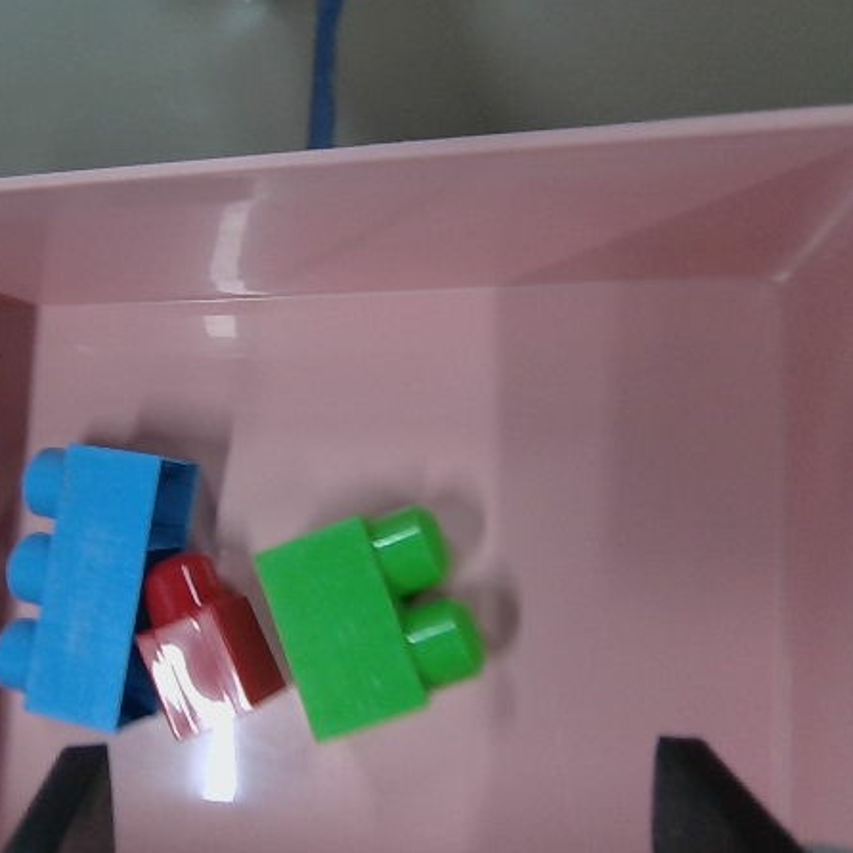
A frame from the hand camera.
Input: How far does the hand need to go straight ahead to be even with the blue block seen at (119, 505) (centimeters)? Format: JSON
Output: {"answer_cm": 15}
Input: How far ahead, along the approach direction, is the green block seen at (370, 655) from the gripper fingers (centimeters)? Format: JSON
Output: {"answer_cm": 12}
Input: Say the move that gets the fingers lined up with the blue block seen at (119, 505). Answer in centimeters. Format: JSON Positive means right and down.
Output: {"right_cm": -8, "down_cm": -2}
